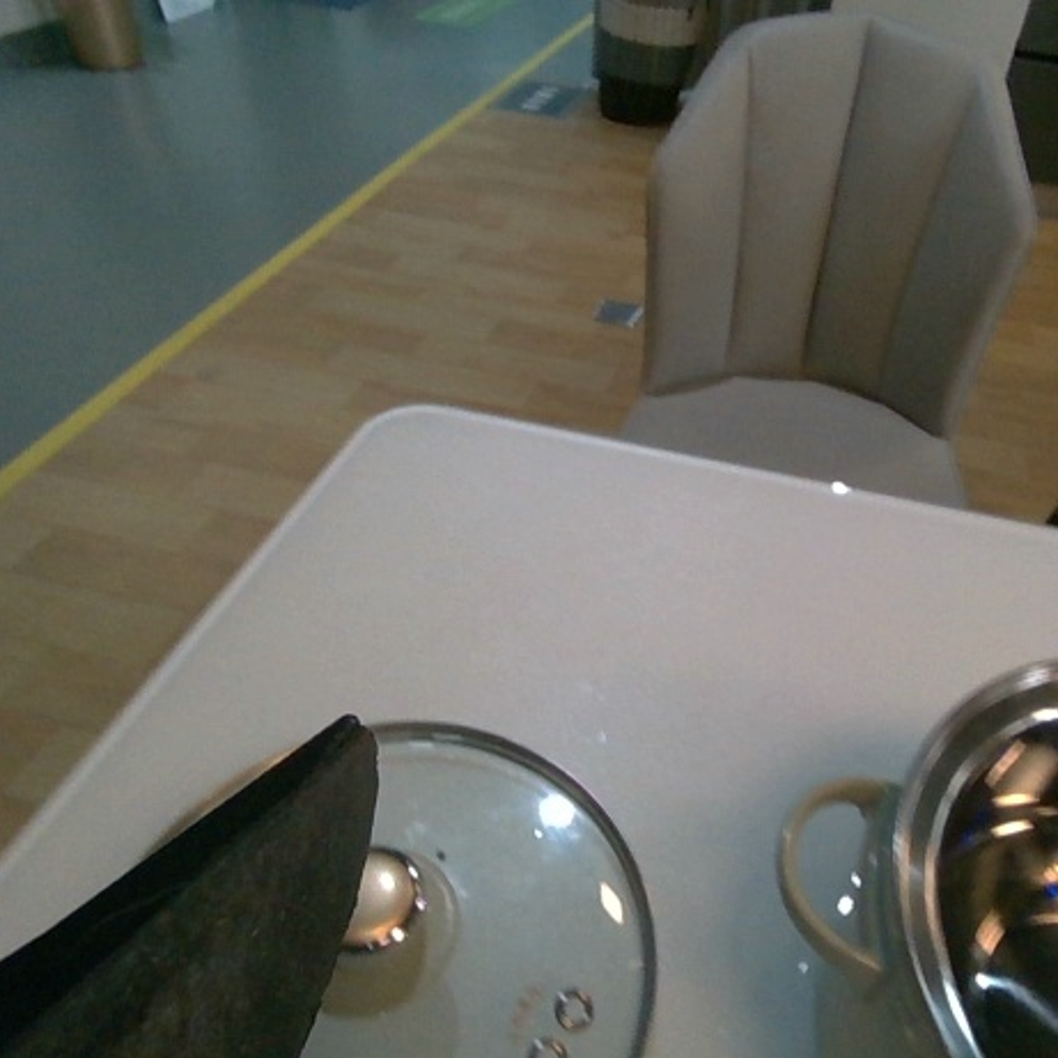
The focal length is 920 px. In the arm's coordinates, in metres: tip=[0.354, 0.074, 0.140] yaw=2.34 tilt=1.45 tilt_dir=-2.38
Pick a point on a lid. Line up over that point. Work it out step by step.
Lid: pixel (515, 992)
Going straight down, the gripper lands: below the image
Offset right in the image ≈ -0.042 m
Offset up in the image ≈ 0.123 m
Image right, in the arm's axes = (cos(yaw), sin(yaw)) = (cos(2.34), sin(2.34)) = (-0.696, 0.718)
Image up, in the arm's axes = (-sin(yaw), cos(yaw)) = (-0.718, -0.696)
Move = offset right * image right + offset up * image up = -0.042 * (-0.696, 0.718) + 0.123 * (-0.718, -0.696) = (-0.059, -0.116) m
Target = tip + move = (0.354, 0.074) + (-0.059, -0.116) = (0.295, -0.042) m
Length of the move = sqrt((-0.059)^2 + (-0.116)^2) = 0.130 m
Lined up already (within 0.02 m)? 0.130 >= 0.02, so no
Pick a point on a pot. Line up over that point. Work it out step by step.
Pot: pixel (994, 974)
Going straight down, the gripper lands: below the image
Offset right in the image ≈ 0.150 m
Offset up in the image ≈ 0.126 m
Image right, in the arm's axes = (cos(yaw), sin(yaw)) = (cos(2.34), sin(2.34)) = (-0.696, 0.718)
Image up, in the arm's axes = (-sin(yaw), cos(yaw)) = (-0.718, -0.696)
Move = offset right * image right + offset up * image up = 0.150 * (-0.696, 0.718) + 0.126 * (-0.718, -0.696) = (-0.195, 0.020) m
Target = tip + move = (0.354, 0.074) + (-0.195, 0.020) = (0.159, 0.094) m
Length of the move = sqrt((-0.195)^2 + 0.020^2) = 0.196 m
Lined up already (within 0.02 m)? 0.196 >= 0.02, so no
